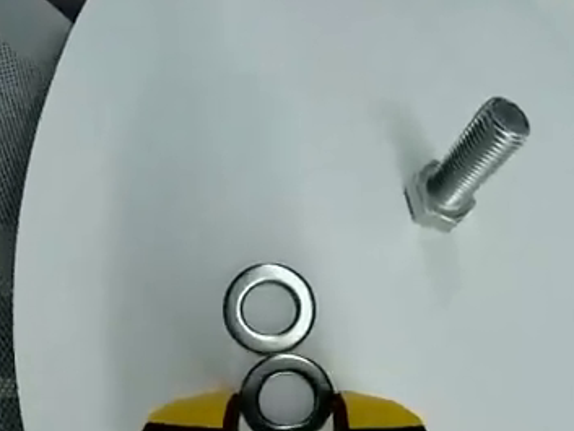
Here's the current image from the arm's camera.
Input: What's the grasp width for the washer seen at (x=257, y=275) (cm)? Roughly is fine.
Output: About 4cm, judging by the image.
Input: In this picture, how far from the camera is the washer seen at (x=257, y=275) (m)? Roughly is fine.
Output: Looks like 0.14m.
